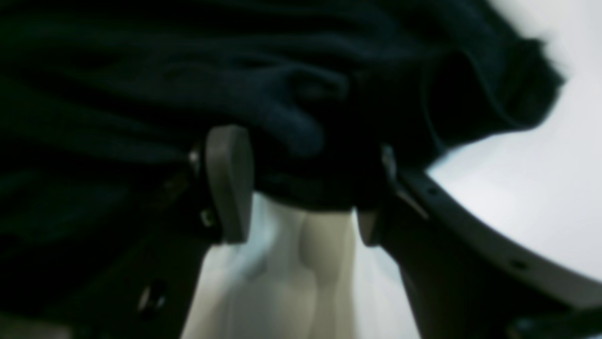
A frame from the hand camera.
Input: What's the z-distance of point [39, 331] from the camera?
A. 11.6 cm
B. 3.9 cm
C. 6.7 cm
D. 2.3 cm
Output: B.
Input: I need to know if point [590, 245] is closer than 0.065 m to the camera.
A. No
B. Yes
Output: A.
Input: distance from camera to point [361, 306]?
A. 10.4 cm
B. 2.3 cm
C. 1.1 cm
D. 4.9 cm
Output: A.
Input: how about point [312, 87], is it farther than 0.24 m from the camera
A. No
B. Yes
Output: A.
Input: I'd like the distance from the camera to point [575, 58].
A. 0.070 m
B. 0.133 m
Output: B.
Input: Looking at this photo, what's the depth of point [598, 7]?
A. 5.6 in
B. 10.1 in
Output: A.
